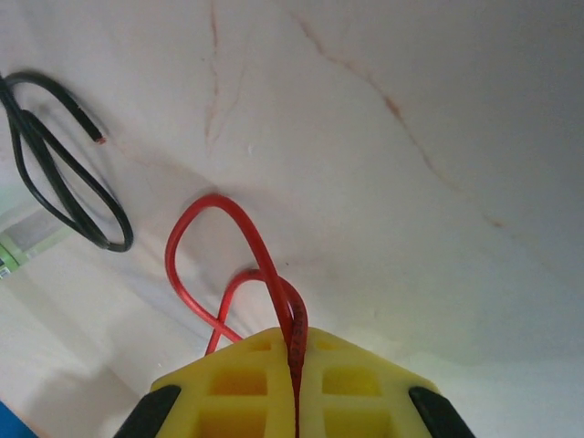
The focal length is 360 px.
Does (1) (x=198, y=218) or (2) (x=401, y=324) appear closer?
(2) (x=401, y=324)

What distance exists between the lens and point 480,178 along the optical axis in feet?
0.165

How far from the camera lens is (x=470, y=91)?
4.5 centimetres

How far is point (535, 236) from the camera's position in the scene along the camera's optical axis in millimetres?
50

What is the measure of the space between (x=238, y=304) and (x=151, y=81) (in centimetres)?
7.8

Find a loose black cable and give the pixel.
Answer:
[114, 245]

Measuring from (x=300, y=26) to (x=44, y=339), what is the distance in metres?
0.737

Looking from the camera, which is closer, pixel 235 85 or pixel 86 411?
pixel 235 85

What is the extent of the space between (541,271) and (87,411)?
73.5cm

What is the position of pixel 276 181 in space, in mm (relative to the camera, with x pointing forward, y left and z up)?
(76, 3, 8)

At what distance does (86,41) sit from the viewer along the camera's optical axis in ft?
0.281

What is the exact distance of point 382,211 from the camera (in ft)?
0.209

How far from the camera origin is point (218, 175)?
0.086 m

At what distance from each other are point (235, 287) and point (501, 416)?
0.079 meters

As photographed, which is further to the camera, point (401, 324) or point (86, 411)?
point (86, 411)

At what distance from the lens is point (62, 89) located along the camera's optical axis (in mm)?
106

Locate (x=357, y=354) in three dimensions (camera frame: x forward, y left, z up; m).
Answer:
(0.076, -0.014, -0.029)

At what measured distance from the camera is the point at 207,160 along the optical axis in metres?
0.085
